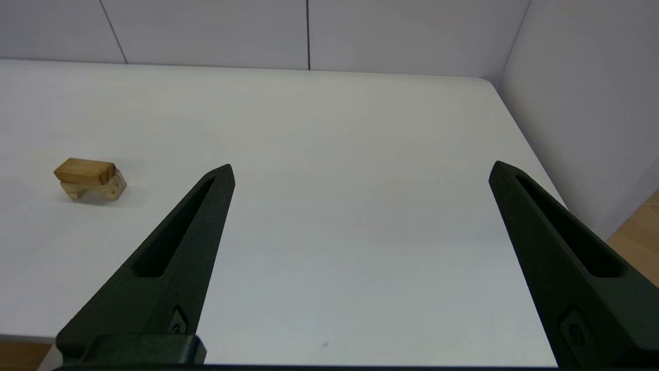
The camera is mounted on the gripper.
camera-to-pixel (x=53, y=186) minus camera-to-pixel (x=241, y=281)? Answer in mm.
Answer:
102
Please report the distance between the lens and pixel (x=333, y=163). Answer in mm.
Answer:
493
What's the range from the camera to pixel (x=597, y=113)? Answer in mm.
Answer:
422
Find the distance between pixel (x=383, y=209) and the camera. Answer in mm.
Answer:
427
whats closer to the camera pixel (x=591, y=307) or pixel (x=636, y=66)
Answer:
pixel (x=591, y=307)
